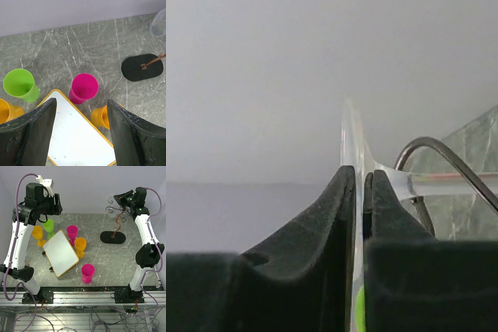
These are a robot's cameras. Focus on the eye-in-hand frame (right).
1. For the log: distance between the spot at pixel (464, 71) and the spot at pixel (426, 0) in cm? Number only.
15.9
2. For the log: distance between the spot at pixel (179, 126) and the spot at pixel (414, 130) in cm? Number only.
35.7
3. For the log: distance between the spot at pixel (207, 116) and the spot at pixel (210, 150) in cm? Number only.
14.1
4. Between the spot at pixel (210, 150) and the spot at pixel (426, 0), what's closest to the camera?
spot at pixel (426, 0)
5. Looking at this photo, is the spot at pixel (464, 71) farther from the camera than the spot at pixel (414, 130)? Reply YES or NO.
NO
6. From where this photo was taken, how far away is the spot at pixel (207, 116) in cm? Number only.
61.9
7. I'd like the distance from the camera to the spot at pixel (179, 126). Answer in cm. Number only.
64.6
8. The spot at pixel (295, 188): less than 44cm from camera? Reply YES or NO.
NO
